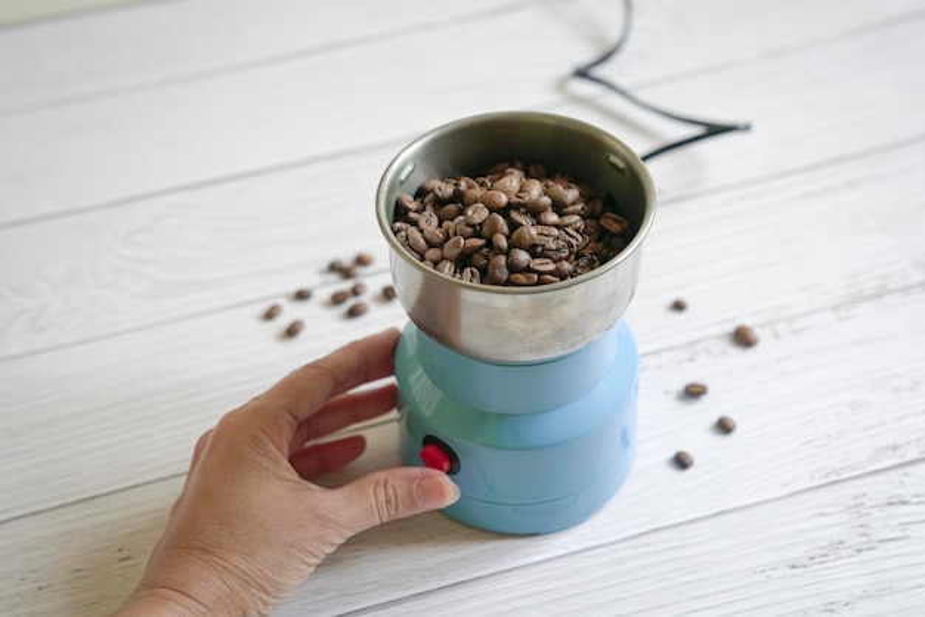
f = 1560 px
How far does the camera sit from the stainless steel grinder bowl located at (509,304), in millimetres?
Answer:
552mm
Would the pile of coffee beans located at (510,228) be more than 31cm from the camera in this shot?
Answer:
yes
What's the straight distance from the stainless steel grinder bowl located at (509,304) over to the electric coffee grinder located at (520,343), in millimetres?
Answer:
21mm
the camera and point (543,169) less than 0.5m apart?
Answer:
no
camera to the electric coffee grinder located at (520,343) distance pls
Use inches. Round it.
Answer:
22in
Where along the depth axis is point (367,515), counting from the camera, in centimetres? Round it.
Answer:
61cm
